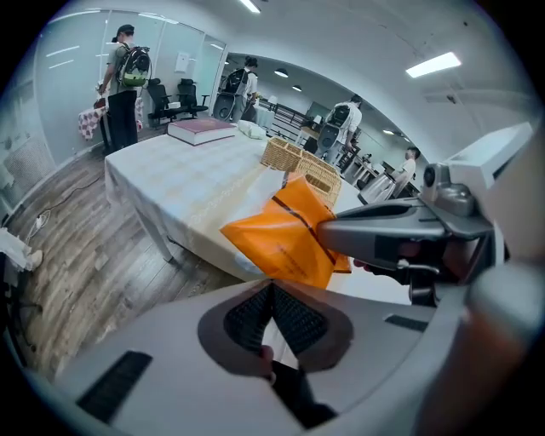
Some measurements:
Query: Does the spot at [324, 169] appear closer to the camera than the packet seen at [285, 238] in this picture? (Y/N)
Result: N.
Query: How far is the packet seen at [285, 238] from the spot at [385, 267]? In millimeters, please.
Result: About 84 millimeters.
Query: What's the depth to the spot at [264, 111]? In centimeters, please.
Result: About 238.3 centimeters.
